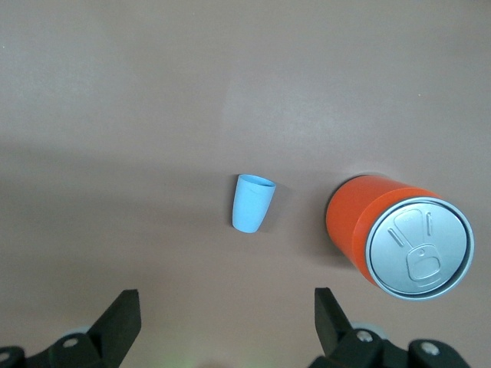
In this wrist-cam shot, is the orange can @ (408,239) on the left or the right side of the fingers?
right

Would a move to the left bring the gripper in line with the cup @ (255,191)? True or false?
false

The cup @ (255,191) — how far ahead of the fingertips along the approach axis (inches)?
16.2 inches

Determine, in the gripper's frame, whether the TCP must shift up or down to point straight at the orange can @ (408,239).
down

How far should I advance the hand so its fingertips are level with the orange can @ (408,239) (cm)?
26.9 centimeters

